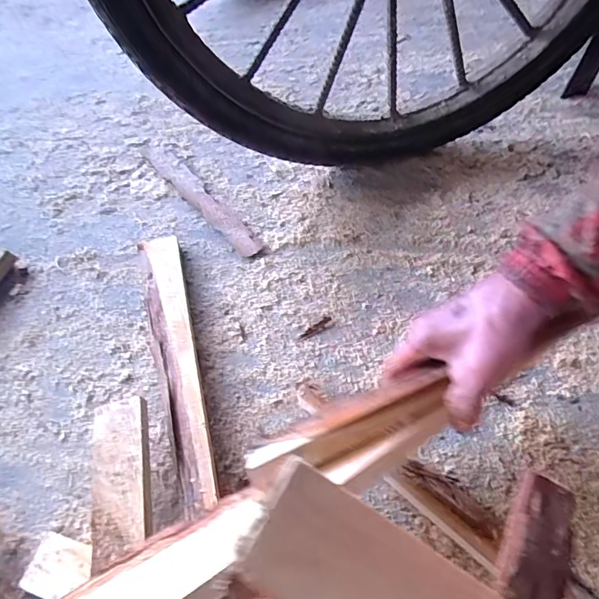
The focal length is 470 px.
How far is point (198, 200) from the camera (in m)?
0.683
